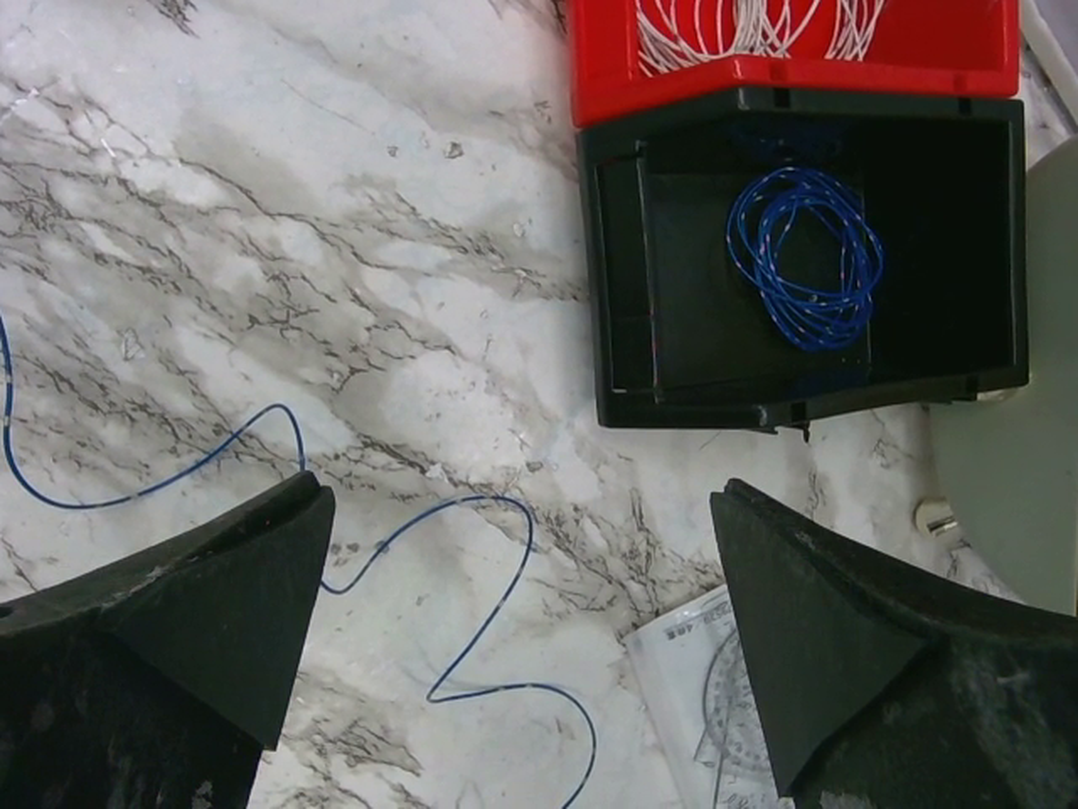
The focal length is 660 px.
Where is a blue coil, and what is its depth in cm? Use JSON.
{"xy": [814, 319], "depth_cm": 32.3}
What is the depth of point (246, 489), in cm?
25.5
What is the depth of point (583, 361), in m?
0.298
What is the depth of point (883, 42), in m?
0.313
